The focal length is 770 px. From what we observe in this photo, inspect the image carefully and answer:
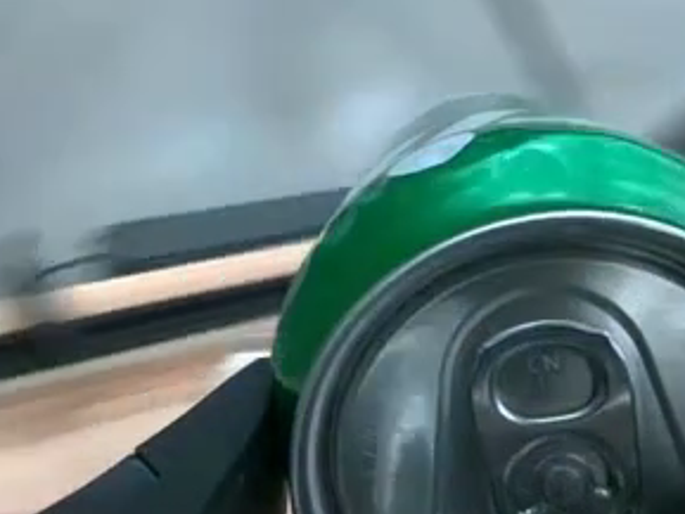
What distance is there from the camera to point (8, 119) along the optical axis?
1.435 meters

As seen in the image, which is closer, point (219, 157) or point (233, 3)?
point (219, 157)

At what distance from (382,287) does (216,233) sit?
458 millimetres

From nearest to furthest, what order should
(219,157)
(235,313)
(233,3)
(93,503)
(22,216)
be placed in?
1. (93,503)
2. (235,313)
3. (22,216)
4. (219,157)
5. (233,3)

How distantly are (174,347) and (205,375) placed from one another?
0.081 feet

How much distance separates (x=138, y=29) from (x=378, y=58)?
523 mm

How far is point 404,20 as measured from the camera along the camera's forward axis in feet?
6.004

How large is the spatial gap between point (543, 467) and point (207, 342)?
39.6 centimetres

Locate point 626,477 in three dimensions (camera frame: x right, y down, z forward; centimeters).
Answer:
(3.1, 2.4, 8.2)

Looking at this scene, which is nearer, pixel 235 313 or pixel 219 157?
pixel 235 313

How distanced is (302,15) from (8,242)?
817mm

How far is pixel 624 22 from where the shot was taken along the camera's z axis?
2.068 m

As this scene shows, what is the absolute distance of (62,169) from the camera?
1423 millimetres

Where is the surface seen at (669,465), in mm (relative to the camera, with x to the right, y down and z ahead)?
(36, 23, 81)

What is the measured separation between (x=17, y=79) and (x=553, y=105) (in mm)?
1189

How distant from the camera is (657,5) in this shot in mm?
2141

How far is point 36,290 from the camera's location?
1.435 feet

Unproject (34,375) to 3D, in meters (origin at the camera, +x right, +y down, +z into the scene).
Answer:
(-0.168, 0.065, 0.427)

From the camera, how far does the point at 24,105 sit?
1.456m

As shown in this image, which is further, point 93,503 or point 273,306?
point 273,306

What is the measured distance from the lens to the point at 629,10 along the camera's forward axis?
2.095 m

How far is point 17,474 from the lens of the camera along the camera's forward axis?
1.321 feet

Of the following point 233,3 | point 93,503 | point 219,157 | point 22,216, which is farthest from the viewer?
point 233,3
